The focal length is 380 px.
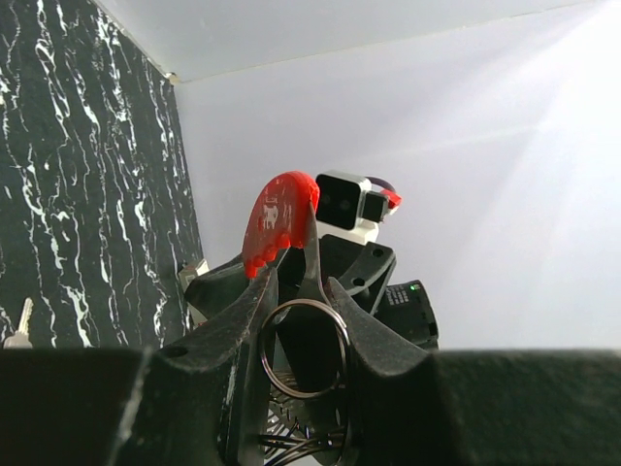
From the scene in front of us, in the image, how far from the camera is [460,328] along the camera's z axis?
2.464 ft

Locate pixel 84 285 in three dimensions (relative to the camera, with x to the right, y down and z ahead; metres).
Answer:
(-0.216, 0.050, 0.373)

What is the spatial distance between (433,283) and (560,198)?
302 millimetres

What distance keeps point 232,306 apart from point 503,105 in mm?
834

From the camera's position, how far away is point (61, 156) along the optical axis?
377 mm

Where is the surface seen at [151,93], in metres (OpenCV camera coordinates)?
(-0.261, -0.244, 0.649)

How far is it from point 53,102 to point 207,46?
1.335 ft

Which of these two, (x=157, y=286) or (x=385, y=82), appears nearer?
(x=157, y=286)

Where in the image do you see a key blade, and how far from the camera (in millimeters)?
(25, 315), 293 millimeters

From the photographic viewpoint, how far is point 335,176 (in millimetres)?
310

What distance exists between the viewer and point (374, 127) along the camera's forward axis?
786 mm

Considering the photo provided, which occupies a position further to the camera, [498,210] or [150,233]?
[498,210]

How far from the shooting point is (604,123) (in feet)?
2.442

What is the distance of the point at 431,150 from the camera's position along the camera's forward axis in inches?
30.43

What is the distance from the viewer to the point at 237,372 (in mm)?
74

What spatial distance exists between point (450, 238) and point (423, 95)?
299 mm

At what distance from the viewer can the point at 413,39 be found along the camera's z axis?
0.794 meters

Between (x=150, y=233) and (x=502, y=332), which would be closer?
(x=150, y=233)
